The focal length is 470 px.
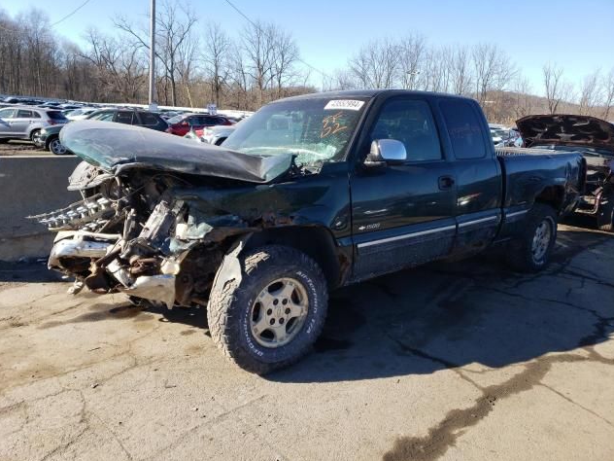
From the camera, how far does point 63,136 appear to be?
137 inches

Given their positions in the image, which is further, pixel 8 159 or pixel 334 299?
pixel 8 159

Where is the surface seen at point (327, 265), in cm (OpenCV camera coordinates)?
(16, 27, 358)

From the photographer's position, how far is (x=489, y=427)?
2.71 m

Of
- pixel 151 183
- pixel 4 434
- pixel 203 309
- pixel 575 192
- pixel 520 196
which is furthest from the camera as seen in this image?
pixel 575 192

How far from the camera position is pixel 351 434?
2.61 metres

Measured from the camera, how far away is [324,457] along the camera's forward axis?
2429mm

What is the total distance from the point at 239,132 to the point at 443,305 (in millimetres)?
2567

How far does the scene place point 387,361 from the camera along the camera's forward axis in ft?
11.3

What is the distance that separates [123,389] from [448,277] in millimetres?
3706

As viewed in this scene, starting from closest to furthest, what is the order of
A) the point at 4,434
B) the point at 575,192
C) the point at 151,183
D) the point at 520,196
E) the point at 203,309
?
the point at 4,434, the point at 151,183, the point at 203,309, the point at 520,196, the point at 575,192

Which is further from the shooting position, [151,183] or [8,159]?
[8,159]

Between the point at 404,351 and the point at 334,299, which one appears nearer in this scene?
the point at 404,351

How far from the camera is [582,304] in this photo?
467 centimetres

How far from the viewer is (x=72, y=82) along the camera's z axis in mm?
79947

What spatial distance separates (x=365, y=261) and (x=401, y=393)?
3.42 ft

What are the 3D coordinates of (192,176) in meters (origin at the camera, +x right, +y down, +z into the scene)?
(-0.72, -0.34, 2.98)

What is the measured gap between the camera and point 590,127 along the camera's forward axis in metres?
7.88

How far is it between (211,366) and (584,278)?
4.54m

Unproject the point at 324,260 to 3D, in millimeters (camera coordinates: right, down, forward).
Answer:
(136, 225, 3562)

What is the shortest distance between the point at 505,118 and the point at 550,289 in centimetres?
4917

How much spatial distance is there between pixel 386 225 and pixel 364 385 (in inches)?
49.8

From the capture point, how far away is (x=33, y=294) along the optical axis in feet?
15.1
